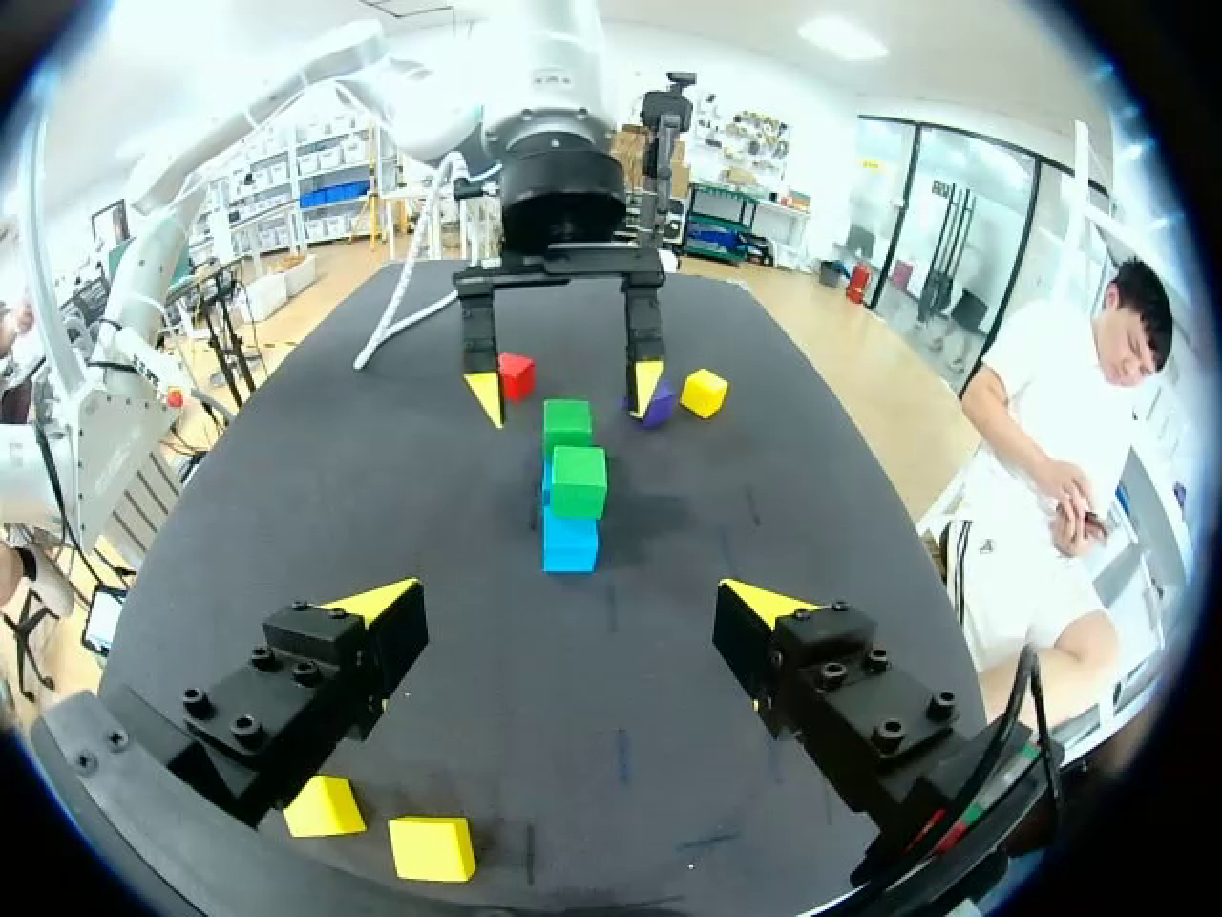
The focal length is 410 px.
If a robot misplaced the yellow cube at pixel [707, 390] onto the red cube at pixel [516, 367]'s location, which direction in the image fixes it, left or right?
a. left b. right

b.

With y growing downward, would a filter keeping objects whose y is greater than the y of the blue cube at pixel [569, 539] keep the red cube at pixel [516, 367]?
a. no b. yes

a.

